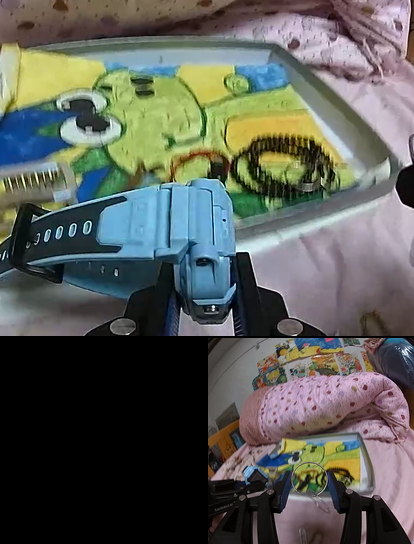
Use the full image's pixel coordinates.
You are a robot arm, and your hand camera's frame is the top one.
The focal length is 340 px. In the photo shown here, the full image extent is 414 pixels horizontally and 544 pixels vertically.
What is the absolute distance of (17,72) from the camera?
0.282 metres

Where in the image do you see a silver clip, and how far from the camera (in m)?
[32, 185], 0.188 m

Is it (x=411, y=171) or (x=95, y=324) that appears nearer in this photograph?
(x=411, y=171)

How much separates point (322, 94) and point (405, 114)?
133mm

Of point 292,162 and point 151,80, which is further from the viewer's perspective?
point 151,80

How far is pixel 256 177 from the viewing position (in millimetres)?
266

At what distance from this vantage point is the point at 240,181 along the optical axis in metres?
0.261

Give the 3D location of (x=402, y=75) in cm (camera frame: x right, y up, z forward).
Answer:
(31.1, 14.8, 45.7)

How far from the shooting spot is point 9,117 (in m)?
0.268

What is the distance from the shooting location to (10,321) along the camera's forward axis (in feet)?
0.491

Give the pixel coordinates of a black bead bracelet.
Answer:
(283, 167)

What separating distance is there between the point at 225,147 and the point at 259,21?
0.764ft

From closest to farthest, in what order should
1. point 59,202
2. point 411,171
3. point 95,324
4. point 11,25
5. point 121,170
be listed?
1. point 411,171
2. point 95,324
3. point 59,202
4. point 121,170
5. point 11,25

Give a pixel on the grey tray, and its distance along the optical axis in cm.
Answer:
(358,136), 31.2 cm

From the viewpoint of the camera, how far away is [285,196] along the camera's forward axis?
254 millimetres

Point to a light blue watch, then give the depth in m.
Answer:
(141, 229), 0.091 m

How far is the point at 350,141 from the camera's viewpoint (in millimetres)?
321

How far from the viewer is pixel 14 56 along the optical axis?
0.276 meters

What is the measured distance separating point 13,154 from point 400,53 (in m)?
0.508

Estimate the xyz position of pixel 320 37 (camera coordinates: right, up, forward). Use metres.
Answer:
(0.160, 0.186, 0.431)

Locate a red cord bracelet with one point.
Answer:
(194, 164)

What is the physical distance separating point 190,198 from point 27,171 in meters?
0.148
